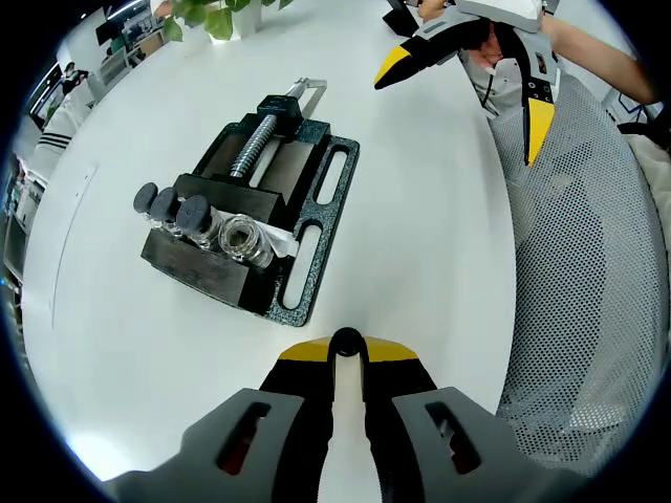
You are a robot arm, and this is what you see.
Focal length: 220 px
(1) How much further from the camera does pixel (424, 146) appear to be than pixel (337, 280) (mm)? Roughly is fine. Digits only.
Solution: 50
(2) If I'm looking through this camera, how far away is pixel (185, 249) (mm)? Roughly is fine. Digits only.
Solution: 96
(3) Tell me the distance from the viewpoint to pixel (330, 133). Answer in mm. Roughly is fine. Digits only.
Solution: 172
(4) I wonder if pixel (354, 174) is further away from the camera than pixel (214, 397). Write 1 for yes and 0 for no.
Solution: 1
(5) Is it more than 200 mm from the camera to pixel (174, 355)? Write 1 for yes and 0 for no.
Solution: 0
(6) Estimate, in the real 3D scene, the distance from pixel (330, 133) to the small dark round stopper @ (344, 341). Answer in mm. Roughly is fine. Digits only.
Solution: 159
